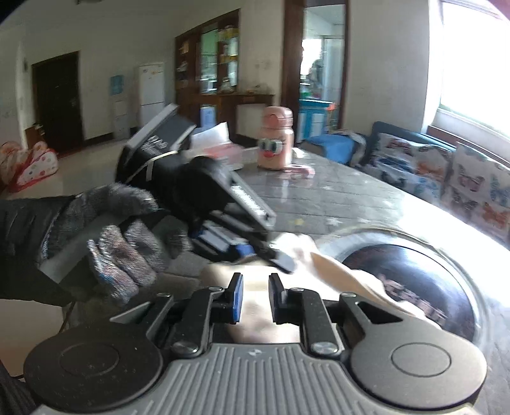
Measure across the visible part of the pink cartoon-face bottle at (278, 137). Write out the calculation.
Physical span ~ 8.3 cm
Endpoints: (259, 136), (293, 139)
Apparent span = sqrt((293 - 259)**2 + (139 - 136)**2) = 34 px
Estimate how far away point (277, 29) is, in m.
2.114
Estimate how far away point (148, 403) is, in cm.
3.5
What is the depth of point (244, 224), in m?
0.203
